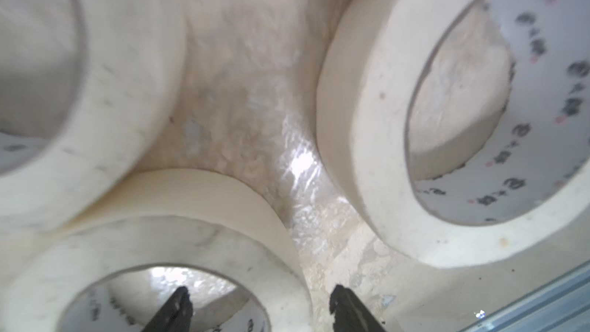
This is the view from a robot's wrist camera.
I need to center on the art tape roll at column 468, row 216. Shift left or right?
Right.
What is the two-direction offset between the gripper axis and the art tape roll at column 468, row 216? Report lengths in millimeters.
Right by 83 millimeters / up by 25 millimeters.
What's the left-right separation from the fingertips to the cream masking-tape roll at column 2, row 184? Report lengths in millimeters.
Left by 74 millimeters.
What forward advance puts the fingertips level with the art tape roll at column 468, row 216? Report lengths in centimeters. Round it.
Approx. 2 centimeters.
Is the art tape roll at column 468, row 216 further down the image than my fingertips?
No.
